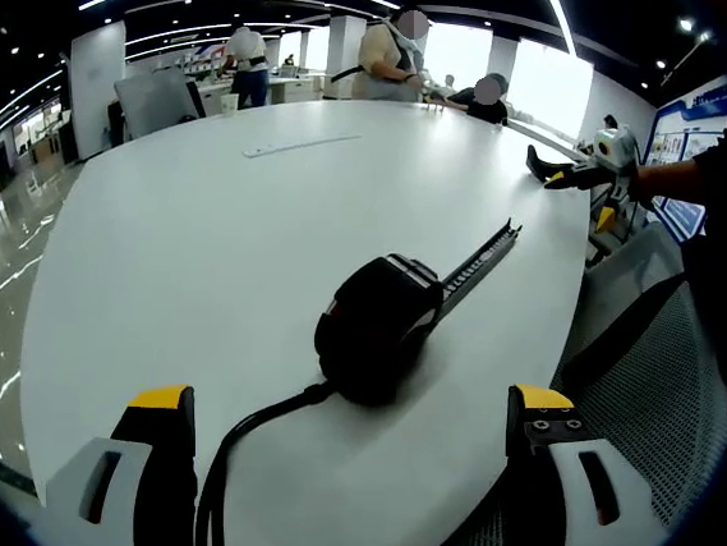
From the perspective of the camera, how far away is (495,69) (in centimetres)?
346.7

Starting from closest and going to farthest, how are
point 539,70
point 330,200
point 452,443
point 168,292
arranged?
point 452,443
point 168,292
point 330,200
point 539,70

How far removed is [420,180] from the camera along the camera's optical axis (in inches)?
18.64

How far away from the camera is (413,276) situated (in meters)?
0.144

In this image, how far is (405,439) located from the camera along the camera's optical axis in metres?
0.161

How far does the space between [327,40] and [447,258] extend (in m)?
6.152

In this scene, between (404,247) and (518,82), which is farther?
(518,82)

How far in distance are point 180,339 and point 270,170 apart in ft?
1.137

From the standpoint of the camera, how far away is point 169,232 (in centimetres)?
28.6

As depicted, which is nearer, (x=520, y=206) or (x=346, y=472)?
(x=346, y=472)

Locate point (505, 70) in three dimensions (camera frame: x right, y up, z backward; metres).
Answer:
(2.573, 3.614, -3.365)

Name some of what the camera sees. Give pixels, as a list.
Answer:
- black cord [280, 408]

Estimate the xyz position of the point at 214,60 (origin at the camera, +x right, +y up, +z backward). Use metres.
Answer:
(-2.984, 4.195, -3.517)

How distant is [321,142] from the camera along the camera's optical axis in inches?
22.98

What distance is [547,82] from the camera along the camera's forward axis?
2985 mm

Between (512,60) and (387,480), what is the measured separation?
5.598m

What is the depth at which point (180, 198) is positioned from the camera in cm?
34.8

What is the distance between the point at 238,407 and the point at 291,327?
8.1cm
